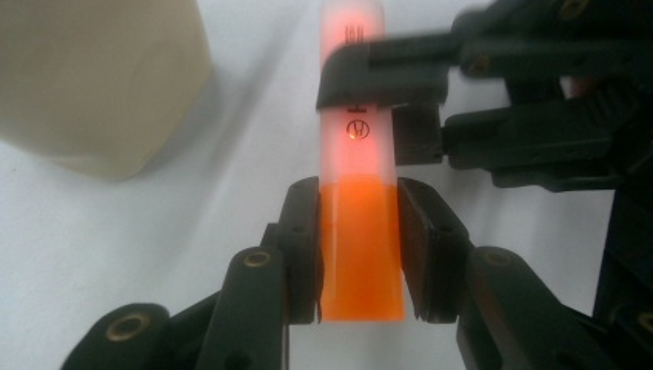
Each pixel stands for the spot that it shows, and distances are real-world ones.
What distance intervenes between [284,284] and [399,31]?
17.2 centimetres

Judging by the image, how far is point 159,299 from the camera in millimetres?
140

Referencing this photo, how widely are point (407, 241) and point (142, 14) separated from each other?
10.0 centimetres

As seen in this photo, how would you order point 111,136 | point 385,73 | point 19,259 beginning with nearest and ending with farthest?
point 385,73, point 111,136, point 19,259

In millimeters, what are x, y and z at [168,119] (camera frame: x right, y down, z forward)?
(-69, -29, 145)

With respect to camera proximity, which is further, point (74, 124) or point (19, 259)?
point (19, 259)

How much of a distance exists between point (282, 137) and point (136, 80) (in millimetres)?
69

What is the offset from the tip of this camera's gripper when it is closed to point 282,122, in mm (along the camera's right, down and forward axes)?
(-32, -39, 53)

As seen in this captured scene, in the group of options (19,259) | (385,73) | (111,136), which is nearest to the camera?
(385,73)

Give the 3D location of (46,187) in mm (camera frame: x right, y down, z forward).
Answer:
(-122, 1, 144)

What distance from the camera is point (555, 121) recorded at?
11.3 centimetres

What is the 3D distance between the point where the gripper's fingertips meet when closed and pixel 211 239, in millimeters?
72

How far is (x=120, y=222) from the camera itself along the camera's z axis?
5.71 inches

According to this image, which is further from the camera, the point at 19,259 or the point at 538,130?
the point at 19,259

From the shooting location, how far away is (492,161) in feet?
0.399

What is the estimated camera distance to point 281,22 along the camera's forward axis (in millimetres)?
181

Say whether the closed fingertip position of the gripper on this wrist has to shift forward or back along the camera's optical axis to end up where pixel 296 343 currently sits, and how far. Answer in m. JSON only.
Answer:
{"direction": "forward", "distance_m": 0.029}

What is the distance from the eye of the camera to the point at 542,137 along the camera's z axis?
11.3cm

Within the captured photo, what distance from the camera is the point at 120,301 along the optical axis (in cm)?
13.8

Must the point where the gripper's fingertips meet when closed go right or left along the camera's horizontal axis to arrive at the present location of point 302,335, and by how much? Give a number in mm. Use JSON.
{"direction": "left", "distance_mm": 20}

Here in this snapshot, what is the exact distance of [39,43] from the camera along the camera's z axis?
0.074 m

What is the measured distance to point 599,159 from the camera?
11.6cm

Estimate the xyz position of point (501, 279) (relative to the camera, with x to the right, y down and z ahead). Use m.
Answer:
(0.032, 0.017, 0.061)

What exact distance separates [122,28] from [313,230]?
80mm

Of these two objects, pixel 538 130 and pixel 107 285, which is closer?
pixel 538 130

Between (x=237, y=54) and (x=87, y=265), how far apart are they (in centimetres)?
12.0

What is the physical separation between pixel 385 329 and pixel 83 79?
0.471 feet
